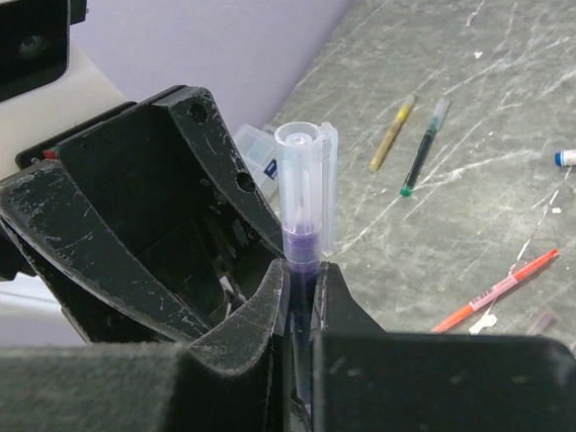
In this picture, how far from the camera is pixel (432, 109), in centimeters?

56.3 centimeters

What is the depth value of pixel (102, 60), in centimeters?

63.4 centimeters

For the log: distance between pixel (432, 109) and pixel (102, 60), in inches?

18.1 inches

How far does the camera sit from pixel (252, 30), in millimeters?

746 millimeters

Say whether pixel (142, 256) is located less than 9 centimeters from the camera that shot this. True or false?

false

